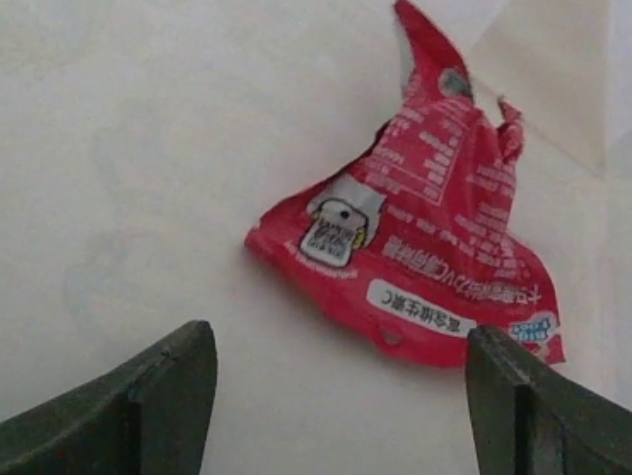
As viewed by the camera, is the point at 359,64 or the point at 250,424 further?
the point at 359,64

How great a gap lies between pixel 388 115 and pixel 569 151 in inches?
3.15

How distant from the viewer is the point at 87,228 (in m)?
0.182

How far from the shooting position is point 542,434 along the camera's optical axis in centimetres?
8.7

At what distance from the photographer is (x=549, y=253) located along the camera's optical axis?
23.0 cm

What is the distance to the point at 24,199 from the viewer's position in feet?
0.595

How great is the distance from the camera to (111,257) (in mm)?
180

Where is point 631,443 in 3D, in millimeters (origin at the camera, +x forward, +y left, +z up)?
(78, -38, -25)

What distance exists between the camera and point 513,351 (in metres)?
0.119

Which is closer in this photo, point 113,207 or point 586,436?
point 586,436

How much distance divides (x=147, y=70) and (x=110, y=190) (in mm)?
49

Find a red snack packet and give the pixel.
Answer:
(431,233)

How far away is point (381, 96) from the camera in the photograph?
24.8 cm

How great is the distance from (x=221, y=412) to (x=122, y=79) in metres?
0.111

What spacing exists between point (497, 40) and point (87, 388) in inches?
9.73

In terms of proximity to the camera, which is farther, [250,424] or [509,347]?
[250,424]

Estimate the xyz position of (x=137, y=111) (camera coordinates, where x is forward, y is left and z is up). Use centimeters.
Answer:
(20.9, 5.4, 3.8)

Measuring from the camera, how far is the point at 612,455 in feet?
0.238
